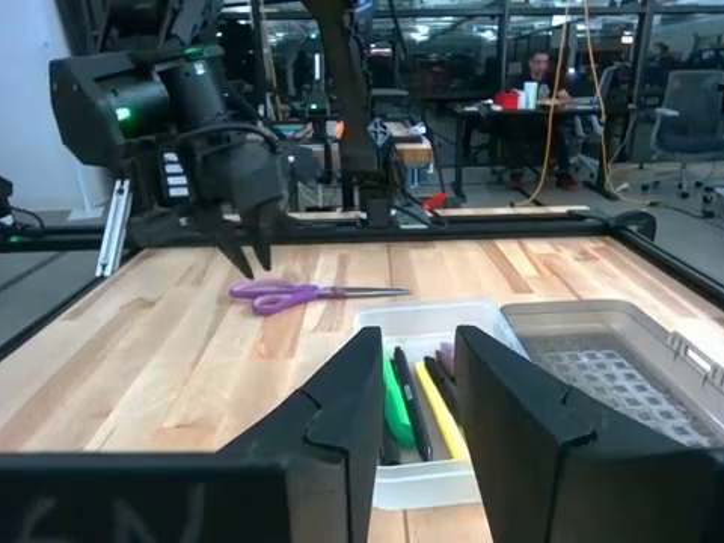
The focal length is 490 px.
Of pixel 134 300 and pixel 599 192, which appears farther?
pixel 599 192

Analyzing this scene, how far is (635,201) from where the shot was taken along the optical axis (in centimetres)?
404.5

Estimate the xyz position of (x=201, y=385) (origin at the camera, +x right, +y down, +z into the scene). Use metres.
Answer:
(-0.142, 0.101, 0.441)

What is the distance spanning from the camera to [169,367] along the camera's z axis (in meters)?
0.470

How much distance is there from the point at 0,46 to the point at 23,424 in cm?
432.1

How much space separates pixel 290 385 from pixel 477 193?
155.53 inches

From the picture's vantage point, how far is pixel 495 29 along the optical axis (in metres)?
3.939

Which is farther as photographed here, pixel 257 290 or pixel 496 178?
pixel 496 178

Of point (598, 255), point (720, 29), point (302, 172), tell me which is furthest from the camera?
point (720, 29)

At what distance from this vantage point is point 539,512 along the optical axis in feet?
0.217

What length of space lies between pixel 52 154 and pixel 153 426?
4.297m

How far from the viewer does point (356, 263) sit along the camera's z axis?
703 mm

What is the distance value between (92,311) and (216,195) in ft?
0.948

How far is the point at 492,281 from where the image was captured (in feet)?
2.019

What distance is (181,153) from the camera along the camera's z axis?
1.348 ft

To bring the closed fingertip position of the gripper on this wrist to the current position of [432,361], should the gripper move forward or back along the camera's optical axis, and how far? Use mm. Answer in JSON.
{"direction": "forward", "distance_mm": 310}

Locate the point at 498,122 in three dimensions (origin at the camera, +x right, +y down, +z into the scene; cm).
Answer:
(118.9, -129.2, 421.7)

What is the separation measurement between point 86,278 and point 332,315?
383 mm

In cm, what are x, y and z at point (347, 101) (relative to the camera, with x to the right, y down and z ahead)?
(-1.9, -22.7, 65.8)

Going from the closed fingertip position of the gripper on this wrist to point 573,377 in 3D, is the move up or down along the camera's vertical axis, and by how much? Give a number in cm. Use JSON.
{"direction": "down", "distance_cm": 7.1}

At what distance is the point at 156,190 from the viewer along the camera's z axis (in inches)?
31.54

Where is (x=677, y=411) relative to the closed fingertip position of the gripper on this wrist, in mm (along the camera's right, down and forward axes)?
(215, 83, 237)

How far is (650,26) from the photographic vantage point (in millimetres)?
3830

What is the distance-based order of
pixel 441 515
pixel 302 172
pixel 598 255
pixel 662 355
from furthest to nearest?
1. pixel 598 255
2. pixel 302 172
3. pixel 662 355
4. pixel 441 515

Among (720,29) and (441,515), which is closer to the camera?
(441,515)

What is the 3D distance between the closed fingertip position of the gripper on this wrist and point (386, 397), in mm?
267
